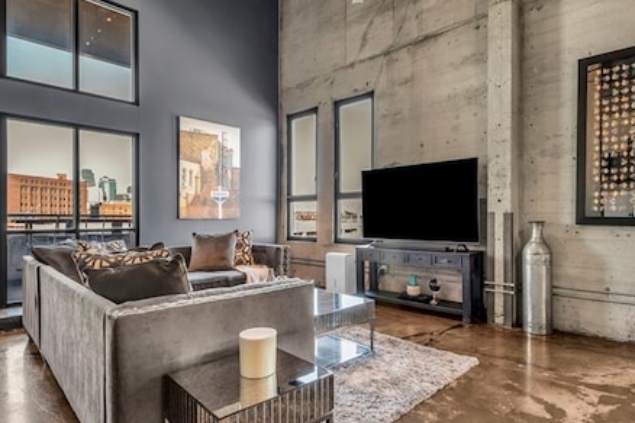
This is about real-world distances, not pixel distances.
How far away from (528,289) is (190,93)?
16.3ft

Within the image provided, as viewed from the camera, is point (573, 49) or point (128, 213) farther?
point (128, 213)

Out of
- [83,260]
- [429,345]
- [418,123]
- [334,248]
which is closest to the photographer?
[83,260]

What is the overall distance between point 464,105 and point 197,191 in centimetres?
375

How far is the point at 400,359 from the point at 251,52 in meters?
5.31

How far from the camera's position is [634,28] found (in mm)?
3402

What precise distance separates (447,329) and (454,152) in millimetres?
2025

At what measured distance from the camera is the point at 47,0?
4879mm

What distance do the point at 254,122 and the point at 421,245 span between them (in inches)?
132

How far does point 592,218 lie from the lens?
3.58 meters

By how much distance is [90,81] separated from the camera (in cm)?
510

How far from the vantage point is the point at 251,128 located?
21.1ft

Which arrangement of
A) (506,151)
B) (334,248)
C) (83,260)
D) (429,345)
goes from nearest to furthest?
1. (83,260)
2. (429,345)
3. (506,151)
4. (334,248)

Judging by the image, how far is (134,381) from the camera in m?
1.54

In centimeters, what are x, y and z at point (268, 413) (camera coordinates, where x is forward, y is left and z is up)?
(135, 16, -68)

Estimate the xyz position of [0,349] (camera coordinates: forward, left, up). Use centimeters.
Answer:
(347, 260, -115)

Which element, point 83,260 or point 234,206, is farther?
point 234,206

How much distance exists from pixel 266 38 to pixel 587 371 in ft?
20.4

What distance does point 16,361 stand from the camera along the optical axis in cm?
319

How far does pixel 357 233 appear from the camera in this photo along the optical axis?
18.7 feet

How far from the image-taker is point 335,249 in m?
5.89

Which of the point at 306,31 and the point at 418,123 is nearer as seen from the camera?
the point at 418,123

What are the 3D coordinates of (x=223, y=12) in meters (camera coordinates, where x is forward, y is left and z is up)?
(6.17, 1.38, 2.98)
